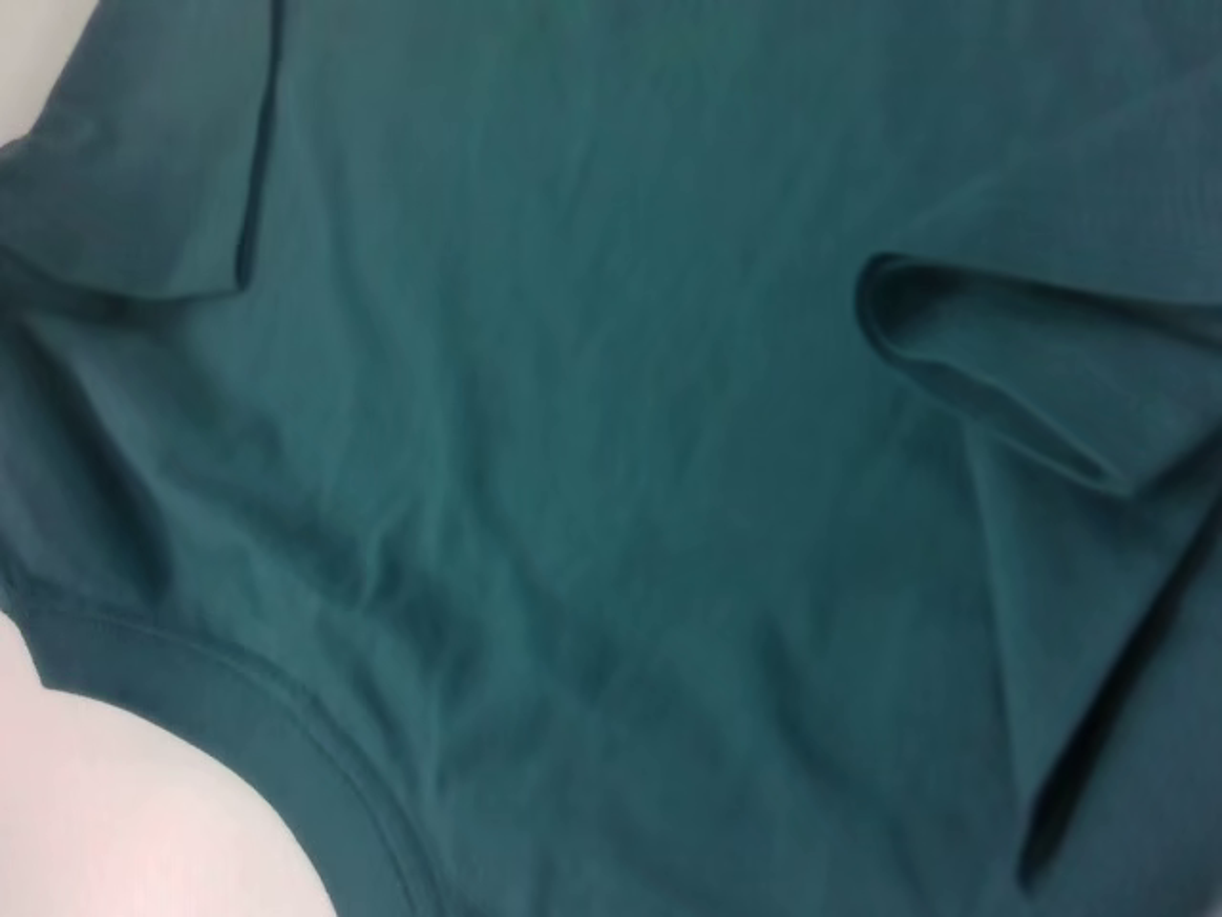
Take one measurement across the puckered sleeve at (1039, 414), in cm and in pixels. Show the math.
Real size ≈ 13.6 cm
Edge pixels: (1039, 149), (1039, 847)
Size in pixels = 847 - 149 = 698 px
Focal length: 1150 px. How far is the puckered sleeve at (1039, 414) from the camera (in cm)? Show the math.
Distance = focal length × real size / size in pixels = 1150 × 13.6 / 698 = 22.4 cm
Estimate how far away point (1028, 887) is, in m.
0.20
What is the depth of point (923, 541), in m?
0.23
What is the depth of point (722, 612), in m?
0.25
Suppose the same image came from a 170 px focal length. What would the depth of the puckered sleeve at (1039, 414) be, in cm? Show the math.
Distance = focal length × real size / size in pixels = 170 × 13.6 / 698 = 3.3 cm
